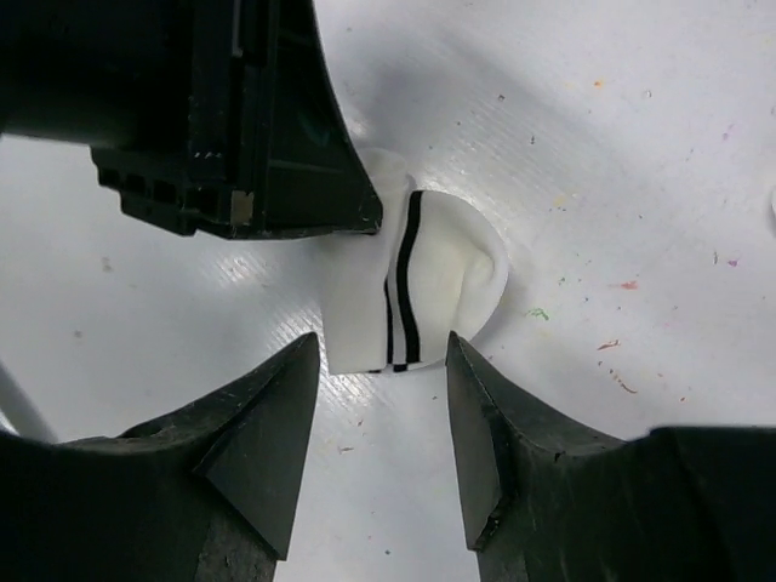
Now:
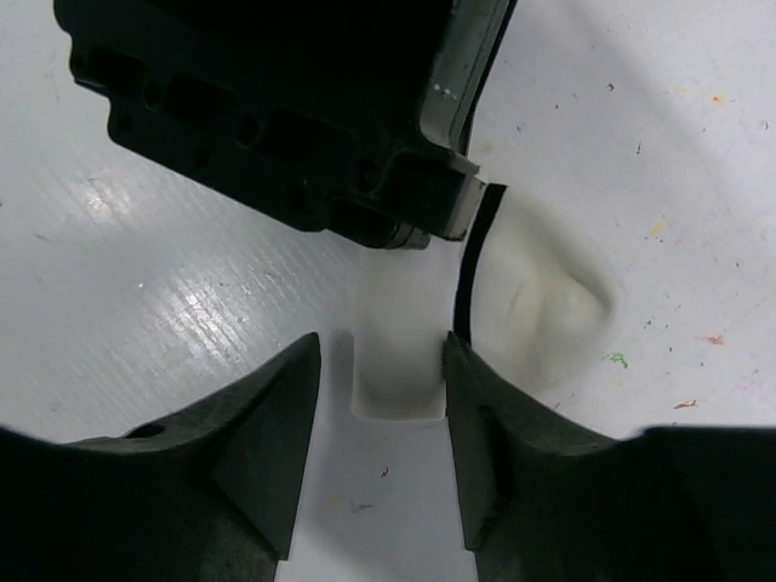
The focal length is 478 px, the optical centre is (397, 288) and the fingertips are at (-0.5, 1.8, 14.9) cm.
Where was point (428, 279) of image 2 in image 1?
[361, 269]
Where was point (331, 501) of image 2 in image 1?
[321, 447]
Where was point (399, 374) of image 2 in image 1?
[354, 343]
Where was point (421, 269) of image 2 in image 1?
[354, 264]
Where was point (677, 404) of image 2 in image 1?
[600, 345]
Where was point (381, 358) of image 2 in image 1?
[340, 333]
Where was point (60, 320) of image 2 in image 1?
[146, 339]
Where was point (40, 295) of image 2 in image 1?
[134, 324]
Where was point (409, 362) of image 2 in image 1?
[360, 333]
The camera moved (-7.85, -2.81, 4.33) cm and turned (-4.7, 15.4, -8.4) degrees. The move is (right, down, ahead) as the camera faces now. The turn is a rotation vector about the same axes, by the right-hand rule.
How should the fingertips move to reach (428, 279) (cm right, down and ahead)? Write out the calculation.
Match in image 1: (361, 269)
Lens distortion: small
With the camera's turn undone = (361, 269) rotated by (4.7, -15.4, 8.4) degrees = (232, 212)
Disparity in x = 232 − 428 = -196 px
Pixels from centre = 232 − 397 = -165 px
Depth = (focal length × move right − pixels from centre × move ahead) ÷ disparity = (478 × (-7.85) − (-165) × 4.33) ÷ (-196) = (-3752.3 − (-714.45)) ÷ (-196) = -3037.85 ÷ (-196) = 15.5 cm
Right of the camera = (x − centre x) × depth ÷ focal length = (428 − 397) × 15.5 ÷ 478 = 1.0 cm
Down from the camera = (y − centre y) × depth ÷ focal length = (279 − 288) × 15.5 ÷ 478 = -0.3 cm
Offset = (right, down, depth) − fingertips = (1.0, -0.3, 15.5) − (-0.5, 1.8, 14.9) = (1.5, -2.1, 0.6) cm
Between the fingers? no
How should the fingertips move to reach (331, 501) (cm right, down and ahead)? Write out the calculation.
Match in image 1: (321, 447)
Lens distortion: small
With the camera's turn undone = (321, 447) rotated by (4.7, -15.4, 8.4) degrees = (162, 393)
Disparity in x = 162 − 331 = -169 px
Pixels from centre = 162 − 397 = -235 px
Depth = (focal length × move right − pixels from centre × move ahead) ÷ disparity = (478 × (-7.85) − (-235) × 4.33) ÷ (-169) = (-3752.3 − (-1017.55)) ÷ (-169) = -2734.75 ÷ (-169) = 16.2 cm
Right of the camera = (x − centre x) × depth ÷ focal length = (331 − 397) × 16.2 ÷ 478 = -2.2 cm
Down from the camera = (y − centre y) × depth ÷ focal length = (501 − 288) × 16.2 ÷ 478 = 7.2 cm
Offset = (right, down, depth) − fingertips = (-2.2, 7.2, 16.2) − (-0.5, 1.8, 14.9) = (-1.7, 5.4, 1.3) cm
Between the fingers? no
